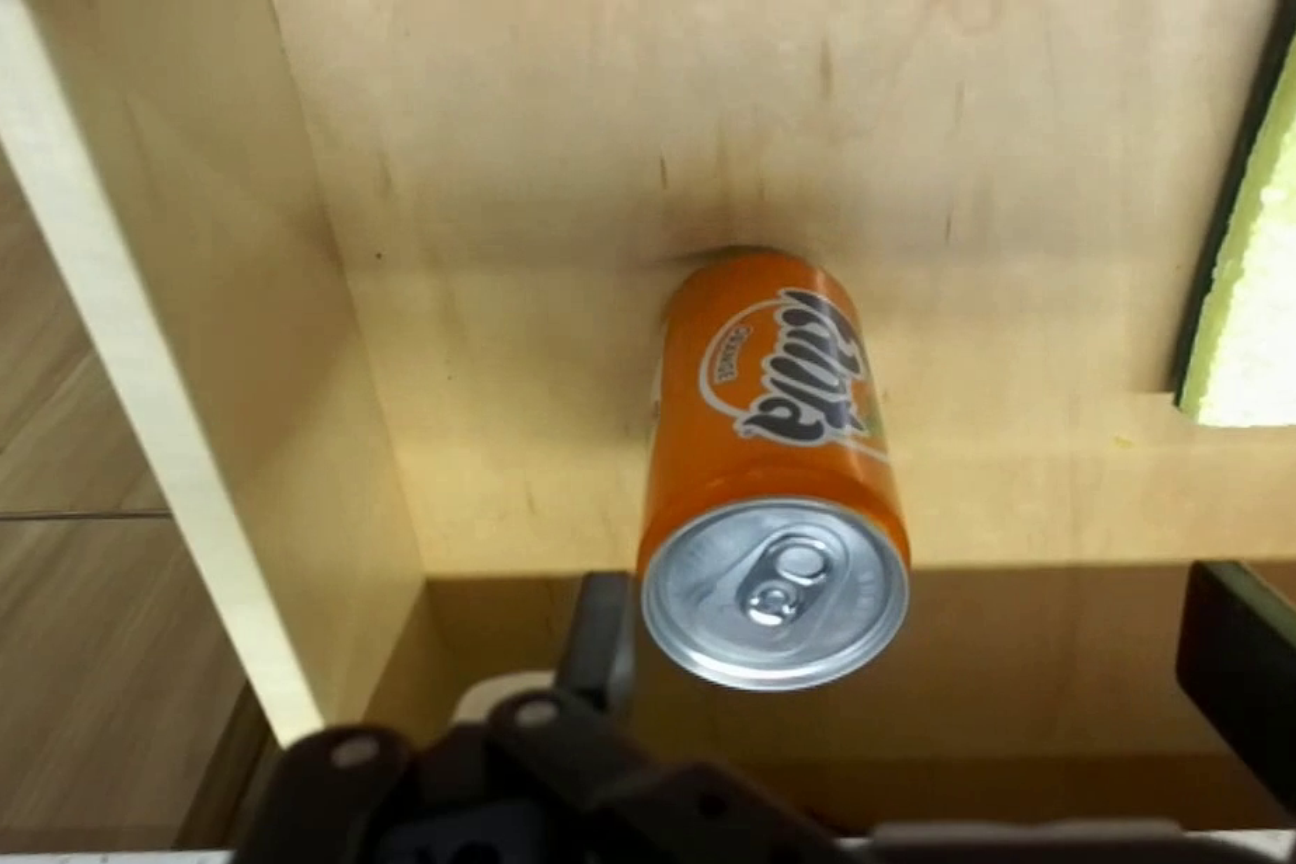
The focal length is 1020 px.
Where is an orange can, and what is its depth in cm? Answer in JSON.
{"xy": [776, 455], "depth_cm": 20.1}
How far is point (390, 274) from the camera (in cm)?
27.4
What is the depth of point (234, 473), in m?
0.211
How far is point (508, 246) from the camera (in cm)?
26.9
